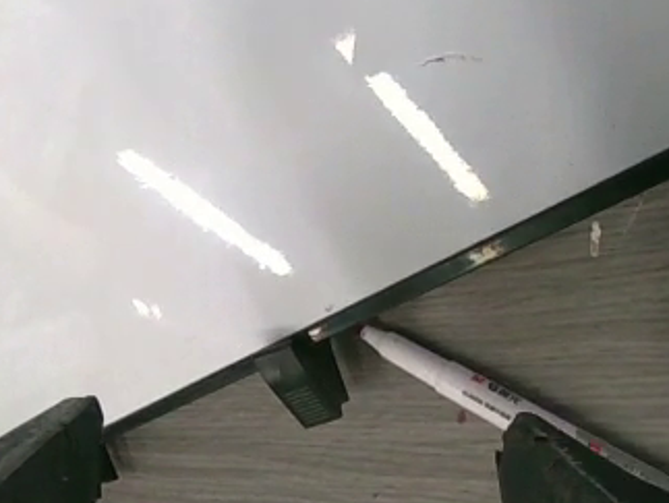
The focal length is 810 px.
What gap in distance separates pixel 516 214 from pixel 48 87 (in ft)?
0.378

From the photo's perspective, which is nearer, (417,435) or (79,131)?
(79,131)

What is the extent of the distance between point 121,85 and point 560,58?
0.098 meters

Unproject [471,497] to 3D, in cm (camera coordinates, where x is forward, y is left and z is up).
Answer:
(23.8, -4.1, -7.4)

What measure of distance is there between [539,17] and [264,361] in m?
0.120

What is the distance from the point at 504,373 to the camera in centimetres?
22.2

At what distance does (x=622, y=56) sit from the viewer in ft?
0.483

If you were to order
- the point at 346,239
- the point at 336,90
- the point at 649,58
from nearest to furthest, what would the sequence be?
the point at 649,58
the point at 336,90
the point at 346,239

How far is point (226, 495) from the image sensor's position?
310 millimetres

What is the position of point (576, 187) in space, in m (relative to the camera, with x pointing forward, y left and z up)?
(0.166, -0.049, 0.013)

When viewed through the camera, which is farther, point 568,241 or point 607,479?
point 568,241

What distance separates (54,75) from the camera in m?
0.196

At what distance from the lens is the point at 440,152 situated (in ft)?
0.567

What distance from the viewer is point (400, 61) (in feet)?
0.533

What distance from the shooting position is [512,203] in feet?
0.572

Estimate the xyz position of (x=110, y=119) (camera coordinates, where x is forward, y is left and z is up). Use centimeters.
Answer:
(19.8, 5.4, 3.2)

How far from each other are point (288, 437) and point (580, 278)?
0.124 m

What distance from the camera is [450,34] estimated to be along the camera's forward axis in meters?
0.156

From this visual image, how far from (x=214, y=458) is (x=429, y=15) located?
0.209m

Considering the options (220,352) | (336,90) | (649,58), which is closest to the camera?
(649,58)

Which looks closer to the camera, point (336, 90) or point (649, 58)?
point (649, 58)

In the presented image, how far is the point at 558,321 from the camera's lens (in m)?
0.210

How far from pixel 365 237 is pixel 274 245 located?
0.084 feet
